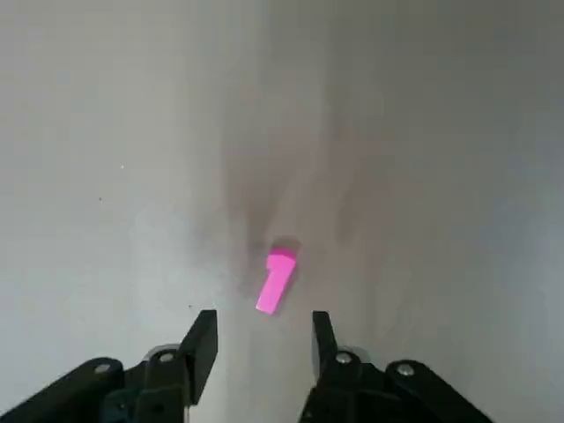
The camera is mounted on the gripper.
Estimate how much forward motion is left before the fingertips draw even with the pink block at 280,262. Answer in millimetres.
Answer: ~40 millimetres
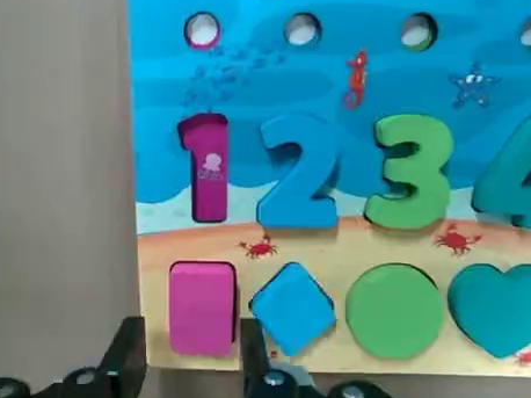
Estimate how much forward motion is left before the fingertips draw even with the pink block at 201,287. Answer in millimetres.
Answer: ~7 millimetres
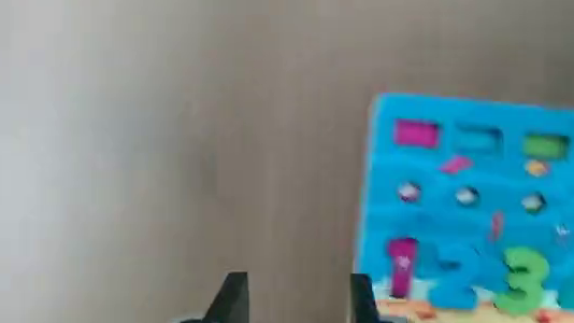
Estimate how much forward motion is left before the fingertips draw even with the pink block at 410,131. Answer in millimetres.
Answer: ~81 millimetres
